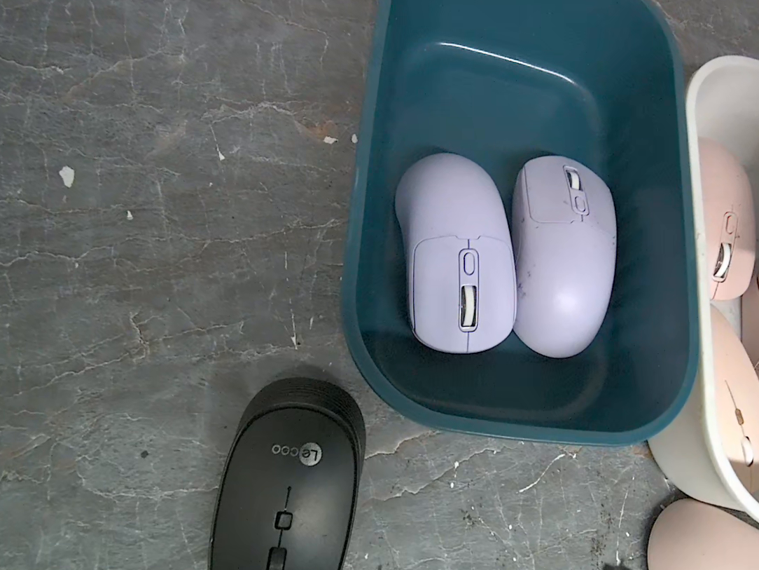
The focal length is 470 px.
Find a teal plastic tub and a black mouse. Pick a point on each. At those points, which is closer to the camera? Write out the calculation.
Teal plastic tub: at (524, 52), depth ≈ 30.5 cm
Black mouse: at (295, 458), depth ≈ 20.3 cm
Comparison: 20.3 < 30.5
Closer: black mouse
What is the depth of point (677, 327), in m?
0.227
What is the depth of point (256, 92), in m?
0.270
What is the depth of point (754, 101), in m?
0.295
